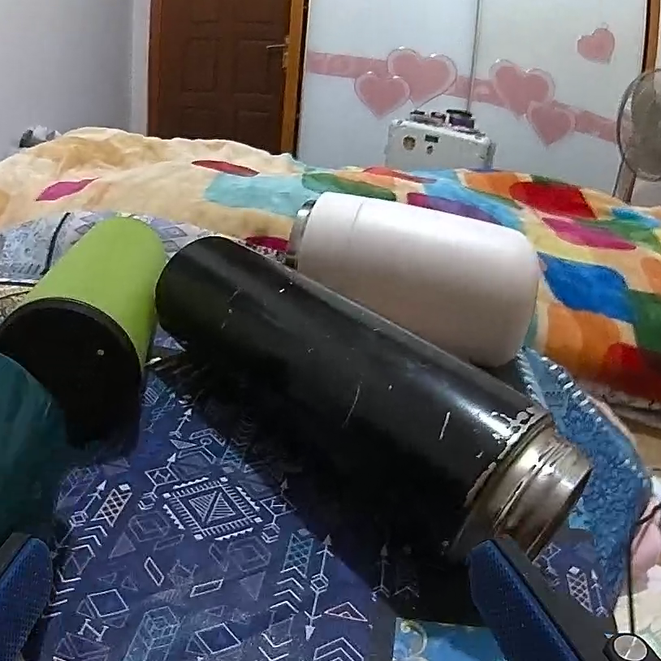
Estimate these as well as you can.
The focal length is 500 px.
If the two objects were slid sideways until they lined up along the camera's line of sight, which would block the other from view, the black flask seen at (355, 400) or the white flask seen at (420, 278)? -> the black flask
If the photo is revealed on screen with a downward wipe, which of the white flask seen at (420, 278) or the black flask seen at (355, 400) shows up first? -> the white flask
